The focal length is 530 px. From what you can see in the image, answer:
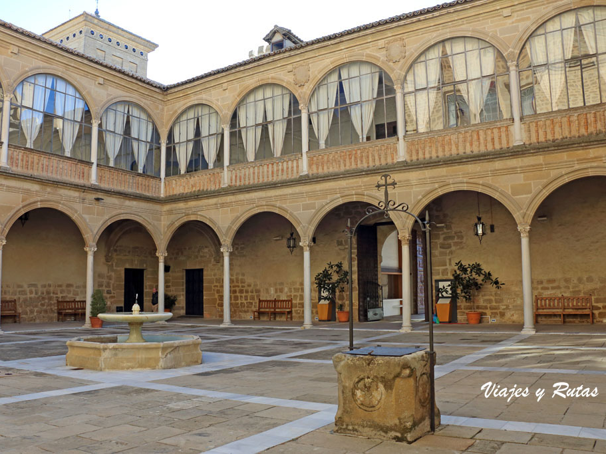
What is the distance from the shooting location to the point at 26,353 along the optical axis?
8890mm

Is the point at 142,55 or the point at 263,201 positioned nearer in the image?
the point at 263,201

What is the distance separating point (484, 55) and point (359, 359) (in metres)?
11.1

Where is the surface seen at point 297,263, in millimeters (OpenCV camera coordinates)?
(-196, 1183, 17250)

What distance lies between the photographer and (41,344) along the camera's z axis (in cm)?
1032

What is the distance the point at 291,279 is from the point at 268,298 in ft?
3.67

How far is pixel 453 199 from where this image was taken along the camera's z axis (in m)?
14.8

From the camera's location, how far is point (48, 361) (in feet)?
26.2

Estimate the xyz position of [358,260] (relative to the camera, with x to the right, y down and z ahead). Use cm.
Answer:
(168, 102, 1605)

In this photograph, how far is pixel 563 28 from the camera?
40.0ft

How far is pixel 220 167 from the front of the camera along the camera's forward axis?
16.6m

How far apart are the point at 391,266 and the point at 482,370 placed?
636 inches

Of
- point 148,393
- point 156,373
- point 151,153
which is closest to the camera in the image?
point 148,393

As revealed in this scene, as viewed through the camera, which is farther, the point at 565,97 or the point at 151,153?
the point at 151,153

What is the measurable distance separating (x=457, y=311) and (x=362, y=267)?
121 inches

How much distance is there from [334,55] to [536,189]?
6.57 m

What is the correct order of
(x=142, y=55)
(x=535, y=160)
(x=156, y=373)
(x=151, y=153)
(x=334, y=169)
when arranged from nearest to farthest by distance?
(x=156, y=373) → (x=535, y=160) → (x=334, y=169) → (x=151, y=153) → (x=142, y=55)

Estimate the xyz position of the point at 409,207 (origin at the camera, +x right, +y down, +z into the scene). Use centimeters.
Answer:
(258, -47, 1299)

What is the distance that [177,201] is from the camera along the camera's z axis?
17.3 metres

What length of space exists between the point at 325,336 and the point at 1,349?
642cm

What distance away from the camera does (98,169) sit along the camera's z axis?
15907 mm

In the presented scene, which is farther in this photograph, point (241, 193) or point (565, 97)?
point (241, 193)

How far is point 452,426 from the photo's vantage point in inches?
165
